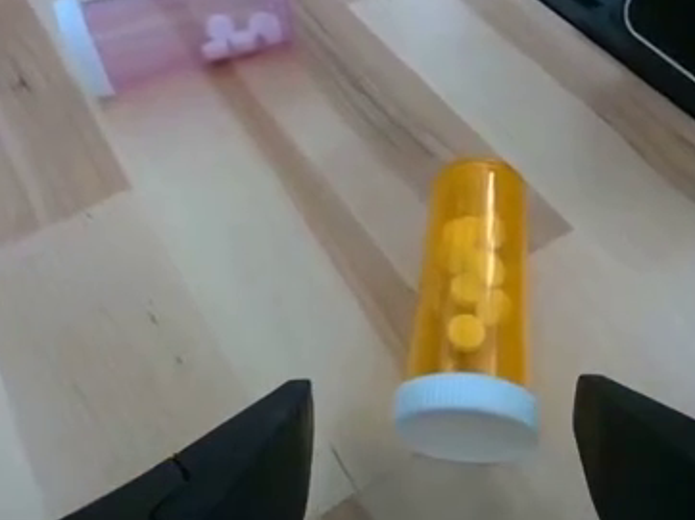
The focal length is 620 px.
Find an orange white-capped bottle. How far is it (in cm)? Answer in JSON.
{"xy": [467, 405], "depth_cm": 10.9}
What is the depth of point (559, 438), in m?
0.13
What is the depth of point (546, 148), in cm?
17.1
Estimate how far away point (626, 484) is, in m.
0.09
